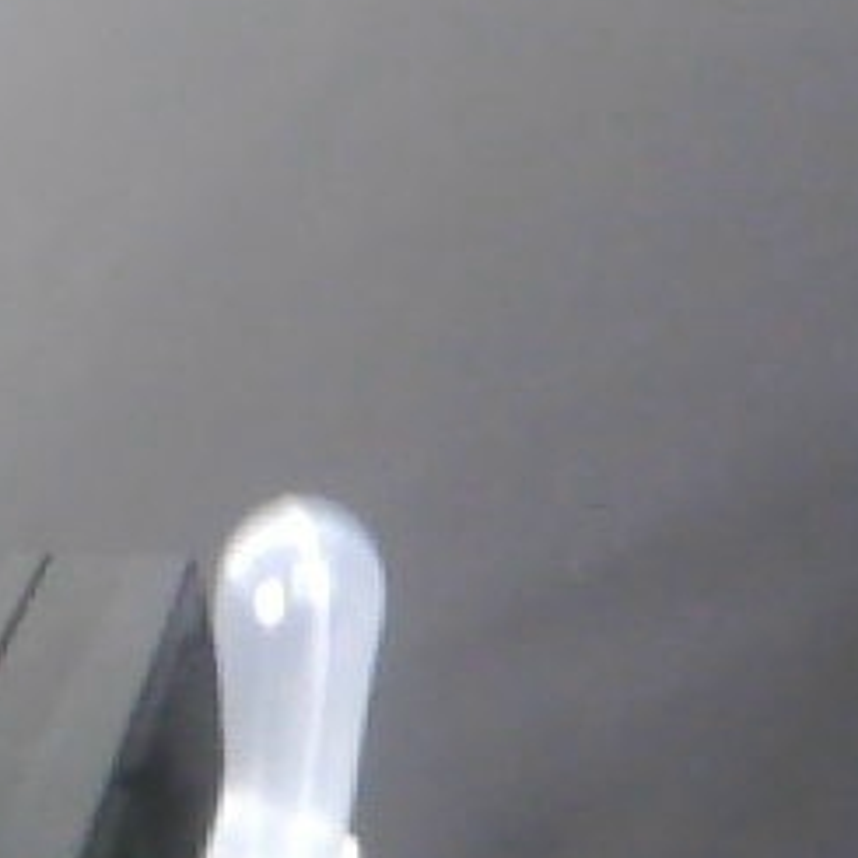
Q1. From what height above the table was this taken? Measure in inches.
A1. around 7.5 in

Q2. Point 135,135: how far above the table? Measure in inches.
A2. around 0.0 in

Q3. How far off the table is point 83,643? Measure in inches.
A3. around 4.8 in

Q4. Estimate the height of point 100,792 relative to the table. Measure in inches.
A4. around 5.0 in

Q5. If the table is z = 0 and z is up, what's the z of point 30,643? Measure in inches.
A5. around 4.8 in

